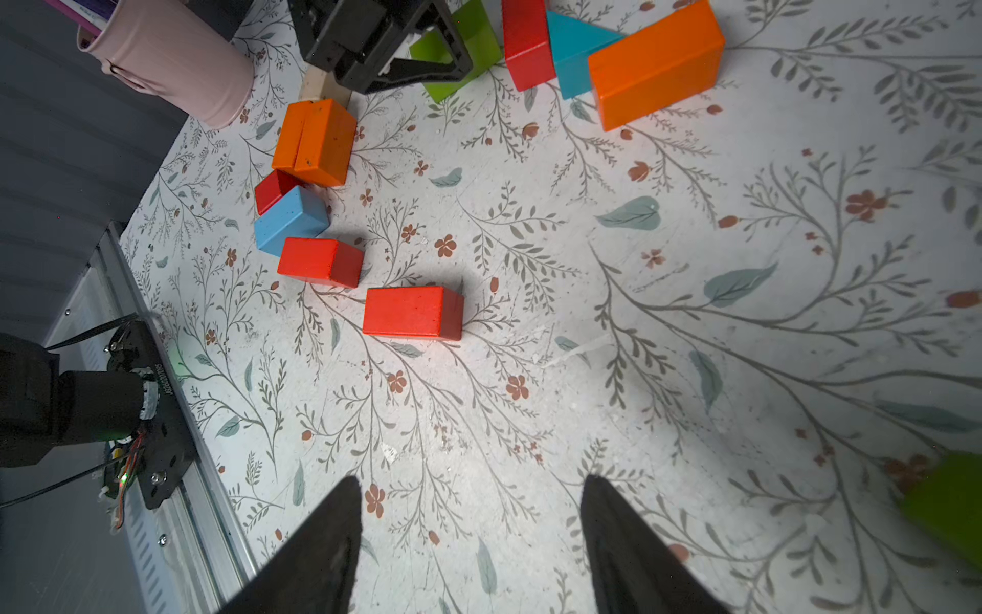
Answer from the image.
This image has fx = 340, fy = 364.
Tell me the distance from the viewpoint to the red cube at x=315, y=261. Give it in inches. 10.1in or so.
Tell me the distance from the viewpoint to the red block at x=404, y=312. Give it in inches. 8.5in or so.
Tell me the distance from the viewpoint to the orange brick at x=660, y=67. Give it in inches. 7.0in or so.
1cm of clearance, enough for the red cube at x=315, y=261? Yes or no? No.
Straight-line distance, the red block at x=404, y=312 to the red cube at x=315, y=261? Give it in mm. roughly 92mm
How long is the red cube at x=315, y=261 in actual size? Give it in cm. About 6.4cm, I think.
